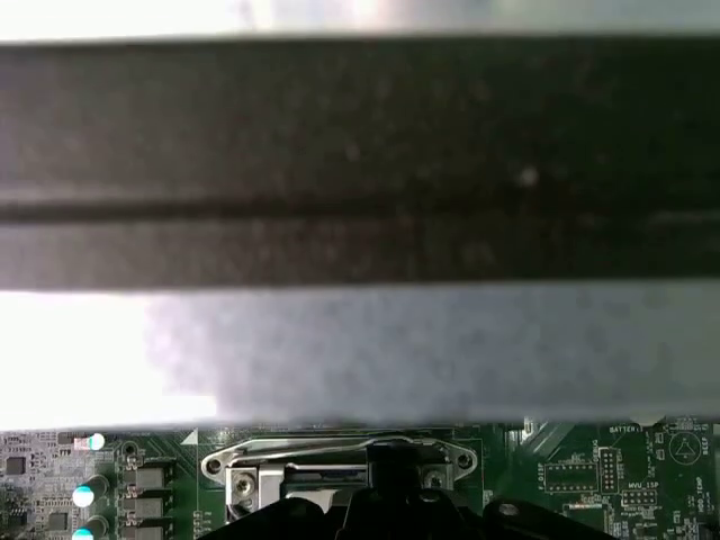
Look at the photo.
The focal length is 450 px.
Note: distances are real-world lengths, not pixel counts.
Euclidean distance point (x=47, y=495) to point (x=264, y=442): 8.4 cm.
camera range to point (x=253, y=466): 16.3 cm.
camera range to point (x=264, y=442): 16.6 cm.
